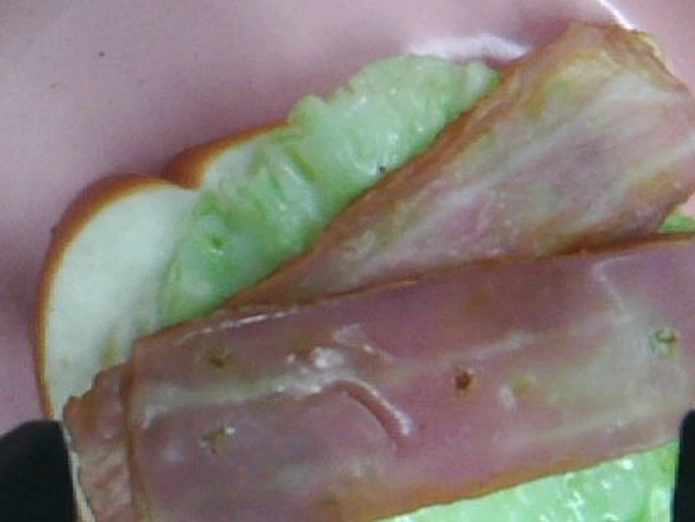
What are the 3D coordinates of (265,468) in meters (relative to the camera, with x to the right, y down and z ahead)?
(-0.014, 0.035, 0.140)

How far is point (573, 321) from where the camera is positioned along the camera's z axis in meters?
0.152

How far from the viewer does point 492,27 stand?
0.580ft

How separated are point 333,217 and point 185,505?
0.179 ft

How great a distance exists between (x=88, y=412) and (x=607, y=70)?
112mm

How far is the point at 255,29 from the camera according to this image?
16.5cm

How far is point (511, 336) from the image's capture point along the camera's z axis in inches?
5.84

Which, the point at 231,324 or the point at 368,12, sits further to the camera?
the point at 368,12

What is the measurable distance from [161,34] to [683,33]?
4.22 inches

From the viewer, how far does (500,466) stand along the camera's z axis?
15.0cm

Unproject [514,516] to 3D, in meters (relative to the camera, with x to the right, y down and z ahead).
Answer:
(0.033, 0.050, 0.164)

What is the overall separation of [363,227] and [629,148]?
0.054 m

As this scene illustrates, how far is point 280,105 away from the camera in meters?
0.168

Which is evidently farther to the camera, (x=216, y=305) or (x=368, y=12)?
(x=368, y=12)

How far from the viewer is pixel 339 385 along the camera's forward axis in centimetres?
14.1

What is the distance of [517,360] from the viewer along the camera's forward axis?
0.149 meters

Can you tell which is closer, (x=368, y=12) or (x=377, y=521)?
(x=377, y=521)

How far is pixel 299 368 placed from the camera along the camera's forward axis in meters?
0.140

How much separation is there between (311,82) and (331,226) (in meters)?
0.039

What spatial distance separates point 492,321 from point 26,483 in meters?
0.080

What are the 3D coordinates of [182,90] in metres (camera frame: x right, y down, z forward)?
(-0.032, -0.033, 0.163)
